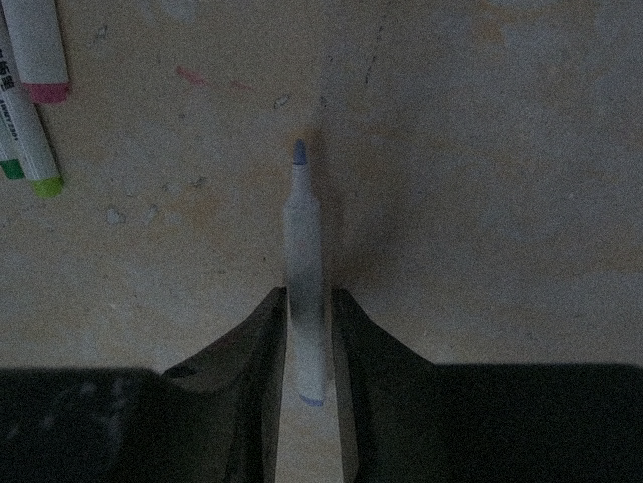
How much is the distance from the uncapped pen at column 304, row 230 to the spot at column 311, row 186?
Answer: 0.015 m.
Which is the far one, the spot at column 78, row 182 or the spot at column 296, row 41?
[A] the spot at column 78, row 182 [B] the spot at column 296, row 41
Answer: A
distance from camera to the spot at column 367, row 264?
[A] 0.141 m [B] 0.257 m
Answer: A
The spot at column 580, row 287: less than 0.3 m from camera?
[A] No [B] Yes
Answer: B
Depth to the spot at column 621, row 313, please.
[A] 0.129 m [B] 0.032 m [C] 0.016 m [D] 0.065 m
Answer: A
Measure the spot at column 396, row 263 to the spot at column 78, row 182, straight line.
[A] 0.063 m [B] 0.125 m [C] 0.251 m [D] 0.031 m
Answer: B
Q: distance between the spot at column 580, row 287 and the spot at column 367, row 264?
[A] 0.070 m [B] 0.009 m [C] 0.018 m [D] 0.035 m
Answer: A
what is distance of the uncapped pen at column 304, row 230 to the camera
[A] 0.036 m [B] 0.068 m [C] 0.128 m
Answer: C
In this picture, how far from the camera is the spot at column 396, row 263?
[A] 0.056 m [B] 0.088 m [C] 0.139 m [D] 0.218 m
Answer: C
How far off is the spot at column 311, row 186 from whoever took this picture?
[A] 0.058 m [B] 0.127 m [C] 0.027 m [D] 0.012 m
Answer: B
